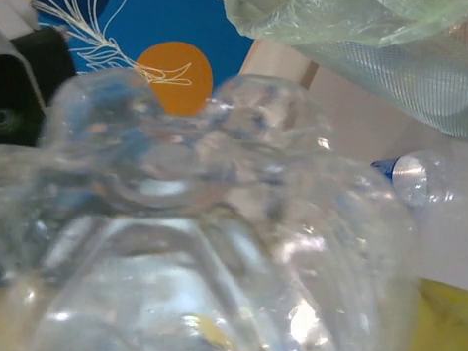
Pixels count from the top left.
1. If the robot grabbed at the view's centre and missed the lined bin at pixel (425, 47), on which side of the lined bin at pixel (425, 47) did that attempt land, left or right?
left
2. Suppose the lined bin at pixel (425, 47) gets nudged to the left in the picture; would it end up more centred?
yes
